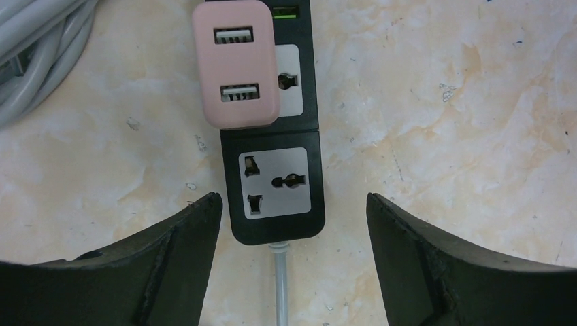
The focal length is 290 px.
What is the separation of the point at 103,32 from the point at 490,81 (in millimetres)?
232

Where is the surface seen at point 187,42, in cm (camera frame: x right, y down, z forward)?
(-5.9, -6.7, 16.3)

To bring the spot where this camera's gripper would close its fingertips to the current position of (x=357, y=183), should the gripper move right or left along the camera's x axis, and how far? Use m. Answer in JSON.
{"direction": "right", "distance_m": 0.040}

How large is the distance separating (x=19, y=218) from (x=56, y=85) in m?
0.078

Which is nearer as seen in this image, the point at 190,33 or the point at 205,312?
the point at 190,33

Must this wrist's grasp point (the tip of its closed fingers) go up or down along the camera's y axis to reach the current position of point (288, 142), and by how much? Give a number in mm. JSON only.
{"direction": "up", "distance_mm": 29}

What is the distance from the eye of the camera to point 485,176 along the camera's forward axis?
19.6cm

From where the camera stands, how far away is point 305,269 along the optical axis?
188 millimetres

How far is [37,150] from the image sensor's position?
6.30 inches

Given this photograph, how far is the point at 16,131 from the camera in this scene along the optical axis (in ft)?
0.517

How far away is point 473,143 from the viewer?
0.628 feet

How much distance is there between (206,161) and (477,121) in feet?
0.571

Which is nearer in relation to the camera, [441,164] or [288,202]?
[288,202]

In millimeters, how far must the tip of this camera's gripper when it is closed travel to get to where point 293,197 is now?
2

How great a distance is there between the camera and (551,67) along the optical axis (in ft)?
0.628

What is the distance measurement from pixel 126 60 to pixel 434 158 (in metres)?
0.193

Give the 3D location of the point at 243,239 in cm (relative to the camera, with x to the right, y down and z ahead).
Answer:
(-2.5, 3.9, 14.9)

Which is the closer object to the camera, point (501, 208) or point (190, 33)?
point (190, 33)

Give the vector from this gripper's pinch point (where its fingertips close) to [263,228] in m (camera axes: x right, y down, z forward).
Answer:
(-0.015, 0.014, 0.000)

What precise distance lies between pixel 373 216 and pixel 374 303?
0.093 metres

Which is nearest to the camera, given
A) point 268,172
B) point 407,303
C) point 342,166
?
point 407,303

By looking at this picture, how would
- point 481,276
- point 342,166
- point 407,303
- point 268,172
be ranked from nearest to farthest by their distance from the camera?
point 481,276, point 407,303, point 268,172, point 342,166

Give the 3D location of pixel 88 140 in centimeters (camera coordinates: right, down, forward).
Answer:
(-11.4, -1.2, 16.3)

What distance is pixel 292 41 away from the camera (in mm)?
140

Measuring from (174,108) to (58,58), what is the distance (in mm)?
60

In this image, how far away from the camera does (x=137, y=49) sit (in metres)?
0.160

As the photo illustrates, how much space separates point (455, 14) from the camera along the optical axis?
179 millimetres
